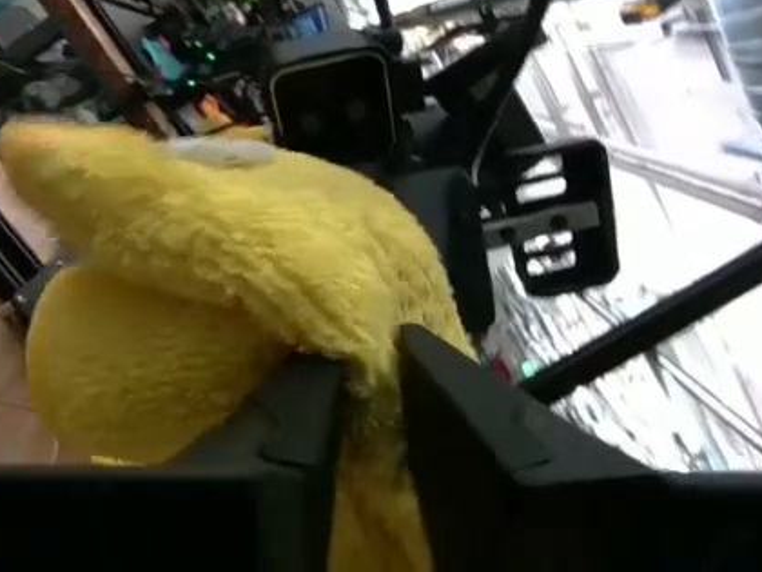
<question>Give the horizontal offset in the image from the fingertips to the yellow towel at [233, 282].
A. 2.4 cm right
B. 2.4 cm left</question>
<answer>B.</answer>
